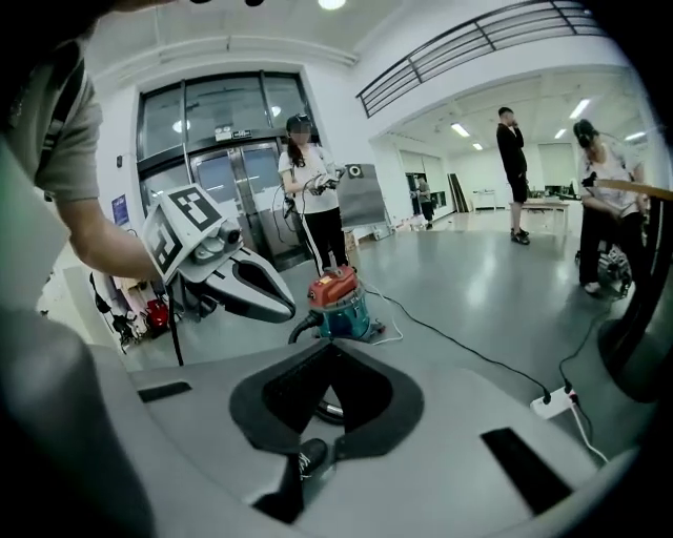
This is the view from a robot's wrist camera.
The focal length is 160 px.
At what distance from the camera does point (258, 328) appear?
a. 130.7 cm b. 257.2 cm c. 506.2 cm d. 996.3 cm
a
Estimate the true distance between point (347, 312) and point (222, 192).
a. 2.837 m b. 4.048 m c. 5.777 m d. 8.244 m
a
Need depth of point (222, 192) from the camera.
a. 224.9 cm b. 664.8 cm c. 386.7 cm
a
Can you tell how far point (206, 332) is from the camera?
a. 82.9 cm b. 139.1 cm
b
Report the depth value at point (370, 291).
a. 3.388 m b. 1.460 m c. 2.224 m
b
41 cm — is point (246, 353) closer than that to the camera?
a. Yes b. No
b
